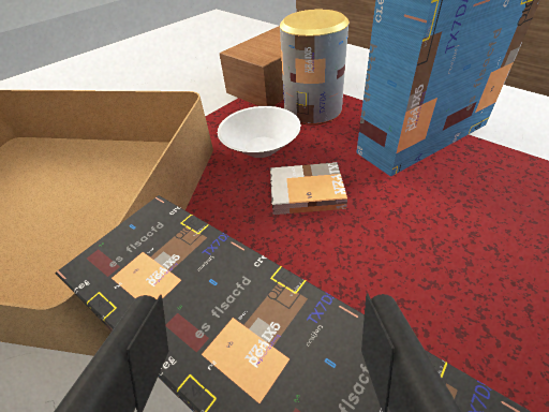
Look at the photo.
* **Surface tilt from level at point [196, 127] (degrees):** 90
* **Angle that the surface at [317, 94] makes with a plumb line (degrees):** 0
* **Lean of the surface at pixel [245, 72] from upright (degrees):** 0
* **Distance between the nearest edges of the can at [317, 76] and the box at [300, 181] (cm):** 9
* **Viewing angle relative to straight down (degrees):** 45
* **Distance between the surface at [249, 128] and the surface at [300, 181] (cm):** 12
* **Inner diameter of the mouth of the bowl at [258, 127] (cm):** 9
